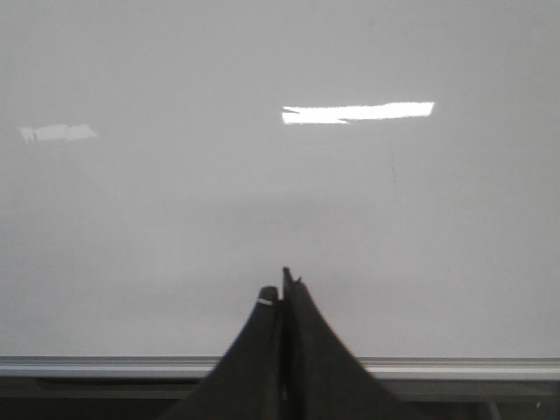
Which of these is closer to the viewer: the point at <369, 269> or the point at <50, 384>?
A: the point at <50, 384>
B: the point at <369, 269>
Answer: B: the point at <369, 269>
What's the z-distance of the point at <500, 63> from the camera?
A: 9.1 inches
B: 12.9 inches
C: 4.6 inches
D: 6.5 inches
Answer: B: 12.9 inches
How far does the camera sit from the point at <465, 31>?
A: 61.1 inches
B: 5.9 inches
C: 28.0 inches
D: 12.8 inches
Answer: D: 12.8 inches
How far away does the point at <415, 297> sit from the point where this was shot?
A: 49.1 inches
B: 14.2 inches
C: 26.4 inches
Answer: B: 14.2 inches
